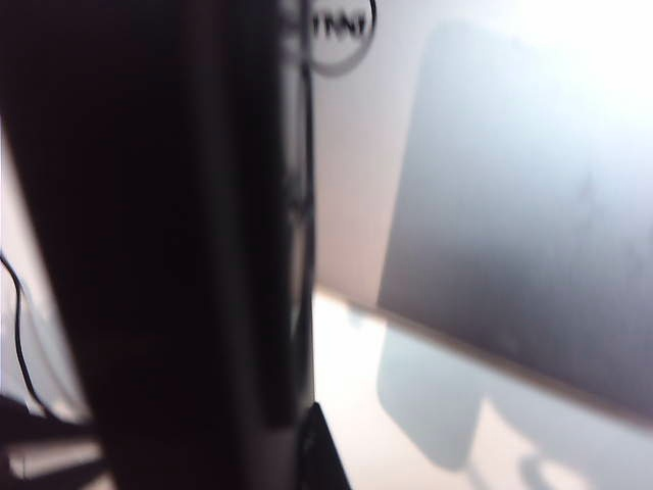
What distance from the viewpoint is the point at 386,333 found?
220 mm

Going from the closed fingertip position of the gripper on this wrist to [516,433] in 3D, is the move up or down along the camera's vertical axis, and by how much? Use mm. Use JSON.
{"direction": "down", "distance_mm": 40}

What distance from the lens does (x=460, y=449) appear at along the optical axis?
0.202m

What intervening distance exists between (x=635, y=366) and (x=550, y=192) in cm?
6.3

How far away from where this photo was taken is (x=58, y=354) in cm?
38.9

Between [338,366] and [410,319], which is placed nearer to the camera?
[410,319]

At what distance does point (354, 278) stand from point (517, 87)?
100 millimetres

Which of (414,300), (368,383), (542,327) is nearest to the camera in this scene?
(542,327)

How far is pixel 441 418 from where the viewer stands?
0.206 metres

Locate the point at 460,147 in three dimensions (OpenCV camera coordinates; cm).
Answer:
(4.9, -3.7, 17.8)

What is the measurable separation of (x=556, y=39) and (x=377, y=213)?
9.0 centimetres

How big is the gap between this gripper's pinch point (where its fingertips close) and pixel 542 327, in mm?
109

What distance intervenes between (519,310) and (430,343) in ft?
0.165

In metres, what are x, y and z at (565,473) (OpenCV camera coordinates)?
(0.090, 0.088, 0.179)

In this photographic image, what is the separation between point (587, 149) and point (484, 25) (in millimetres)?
59

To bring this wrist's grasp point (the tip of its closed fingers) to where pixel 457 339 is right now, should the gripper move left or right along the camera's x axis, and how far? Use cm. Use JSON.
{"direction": "right", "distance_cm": 5.8}

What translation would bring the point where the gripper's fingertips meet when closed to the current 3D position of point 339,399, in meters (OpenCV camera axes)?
(0.012, 0.042, 0.140)

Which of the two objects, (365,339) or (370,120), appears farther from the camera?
(365,339)

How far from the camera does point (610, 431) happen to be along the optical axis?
0.559ft

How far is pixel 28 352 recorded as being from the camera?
41.9 cm

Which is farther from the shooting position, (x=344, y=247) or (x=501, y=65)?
(x=344, y=247)

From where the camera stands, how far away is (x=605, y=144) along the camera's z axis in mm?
152

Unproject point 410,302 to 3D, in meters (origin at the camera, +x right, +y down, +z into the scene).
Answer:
(0.033, 0.025, 0.193)

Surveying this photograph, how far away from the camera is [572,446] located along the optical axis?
0.177 metres

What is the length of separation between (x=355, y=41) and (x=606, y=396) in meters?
0.166

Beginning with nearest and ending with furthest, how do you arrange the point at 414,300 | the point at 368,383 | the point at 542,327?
1. the point at 542,327
2. the point at 414,300
3. the point at 368,383

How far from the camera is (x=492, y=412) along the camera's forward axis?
0.194 meters
